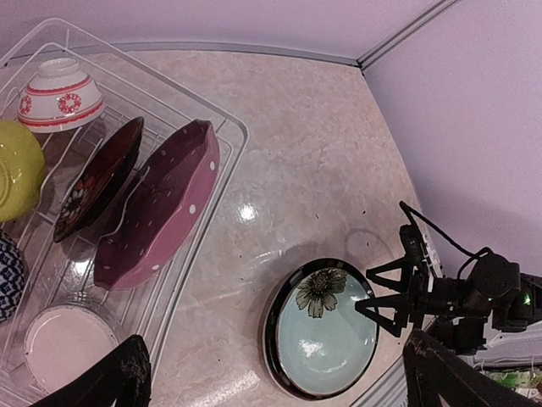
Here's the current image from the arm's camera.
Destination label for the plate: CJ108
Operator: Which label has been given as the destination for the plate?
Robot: CJ108
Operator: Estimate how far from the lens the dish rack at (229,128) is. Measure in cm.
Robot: 48 cm
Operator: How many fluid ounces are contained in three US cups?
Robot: Three US cups contain 24 US fluid ounces.
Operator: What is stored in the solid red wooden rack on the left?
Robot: The rack on the left is not solid red wood but a white wire rack, and it holds dishes.
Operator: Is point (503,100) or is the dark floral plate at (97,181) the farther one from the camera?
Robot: point (503,100)
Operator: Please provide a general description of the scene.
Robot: A wire rack holding assorted dishes stands on the left side of a light, glossy surface. A plate decorated with a flower lies on the surface, and a black robotic hand reaches towards it from the right. Pale lilac walls or panels border the area.
